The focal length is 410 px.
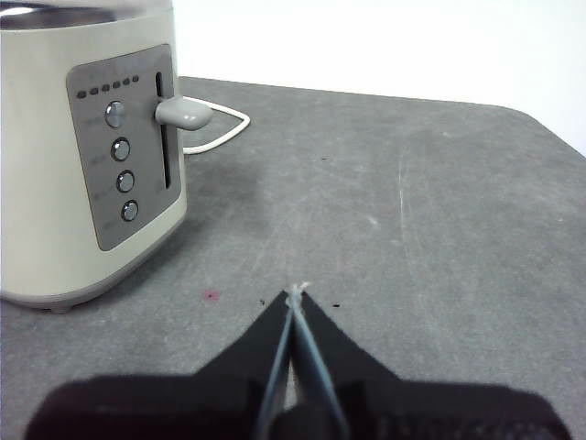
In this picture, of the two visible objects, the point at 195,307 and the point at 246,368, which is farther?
the point at 195,307

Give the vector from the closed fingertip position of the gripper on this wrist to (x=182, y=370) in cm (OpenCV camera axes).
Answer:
(-6.8, 6.2, 10.7)

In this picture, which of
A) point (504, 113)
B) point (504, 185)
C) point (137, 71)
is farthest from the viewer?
point (504, 113)

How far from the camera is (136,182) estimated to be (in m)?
0.259

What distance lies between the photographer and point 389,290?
1.035 feet

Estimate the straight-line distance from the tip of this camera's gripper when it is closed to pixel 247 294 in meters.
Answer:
0.170

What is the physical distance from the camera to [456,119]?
67.3cm

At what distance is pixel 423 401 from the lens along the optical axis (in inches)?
2.19

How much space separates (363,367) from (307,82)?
0.706m

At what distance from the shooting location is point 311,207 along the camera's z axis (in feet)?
1.327

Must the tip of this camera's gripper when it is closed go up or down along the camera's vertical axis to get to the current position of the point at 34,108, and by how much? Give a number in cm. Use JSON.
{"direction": "up", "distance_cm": 7.6}

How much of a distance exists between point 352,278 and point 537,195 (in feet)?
0.926

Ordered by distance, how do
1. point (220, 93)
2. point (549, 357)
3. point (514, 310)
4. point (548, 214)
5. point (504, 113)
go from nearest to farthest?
point (549, 357) < point (514, 310) < point (548, 214) < point (220, 93) < point (504, 113)

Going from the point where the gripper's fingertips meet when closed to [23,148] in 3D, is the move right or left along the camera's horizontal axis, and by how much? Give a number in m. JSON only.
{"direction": "left", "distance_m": 0.130}

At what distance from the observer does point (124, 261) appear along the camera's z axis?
0.270 m

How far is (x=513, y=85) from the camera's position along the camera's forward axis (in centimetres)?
72.0

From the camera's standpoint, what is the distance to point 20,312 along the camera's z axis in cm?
26.3

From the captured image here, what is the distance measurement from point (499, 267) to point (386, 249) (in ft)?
0.312

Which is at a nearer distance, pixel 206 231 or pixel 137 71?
pixel 137 71

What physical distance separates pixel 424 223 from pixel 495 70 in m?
0.455

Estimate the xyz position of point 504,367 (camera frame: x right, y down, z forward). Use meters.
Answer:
(0.131, 0.095, 0.266)

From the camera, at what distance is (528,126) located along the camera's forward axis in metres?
0.680

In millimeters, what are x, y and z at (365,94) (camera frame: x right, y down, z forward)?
(117, -222, 741)

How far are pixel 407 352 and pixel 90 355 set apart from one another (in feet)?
0.637

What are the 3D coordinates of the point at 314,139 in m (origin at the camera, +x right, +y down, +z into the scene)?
(0.019, -0.105, 0.549)

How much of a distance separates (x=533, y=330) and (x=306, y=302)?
0.247 meters

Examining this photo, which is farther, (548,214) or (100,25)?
(548,214)
